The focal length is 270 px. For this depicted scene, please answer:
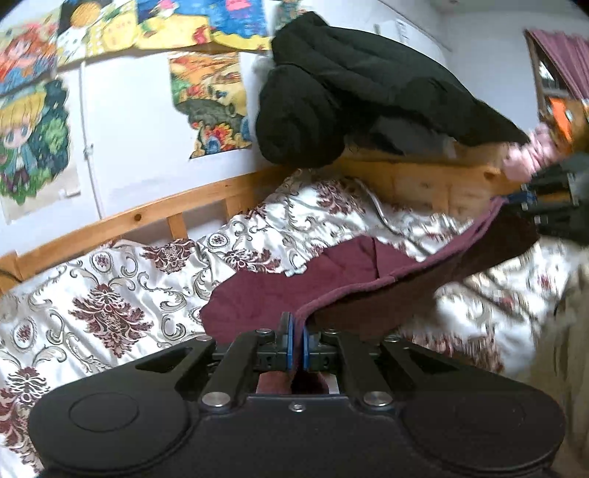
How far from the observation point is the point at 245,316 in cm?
48.7

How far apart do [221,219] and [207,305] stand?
1.269 ft

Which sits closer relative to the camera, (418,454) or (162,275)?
(418,454)

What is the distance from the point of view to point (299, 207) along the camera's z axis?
780mm

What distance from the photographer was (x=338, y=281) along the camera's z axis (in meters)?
0.548

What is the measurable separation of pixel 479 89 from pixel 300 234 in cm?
255.7

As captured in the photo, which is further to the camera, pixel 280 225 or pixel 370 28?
pixel 370 28

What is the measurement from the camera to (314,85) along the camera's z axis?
603 millimetres

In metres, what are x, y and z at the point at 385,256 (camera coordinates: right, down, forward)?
(0.189, 0.007, 0.572)

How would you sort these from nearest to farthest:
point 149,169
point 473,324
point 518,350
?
1. point 518,350
2. point 473,324
3. point 149,169

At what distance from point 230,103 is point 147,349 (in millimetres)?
776

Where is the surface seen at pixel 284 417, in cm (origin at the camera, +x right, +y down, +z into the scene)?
(-0.3, 3.7, 5.4)

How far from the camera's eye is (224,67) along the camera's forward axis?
74.6 cm

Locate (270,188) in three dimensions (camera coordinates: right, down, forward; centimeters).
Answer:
(-9.3, -21.7, 90.6)

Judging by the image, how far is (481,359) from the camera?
0.307 meters

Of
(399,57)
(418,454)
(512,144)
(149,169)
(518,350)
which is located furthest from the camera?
(149,169)

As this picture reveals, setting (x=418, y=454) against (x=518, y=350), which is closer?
(x=418, y=454)

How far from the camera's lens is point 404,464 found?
1.46 inches

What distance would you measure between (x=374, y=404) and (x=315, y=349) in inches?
1.87

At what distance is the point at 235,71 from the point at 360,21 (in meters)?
0.945

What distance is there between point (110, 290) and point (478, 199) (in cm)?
92.9

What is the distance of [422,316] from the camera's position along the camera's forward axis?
0.411 metres

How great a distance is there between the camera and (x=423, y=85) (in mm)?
506
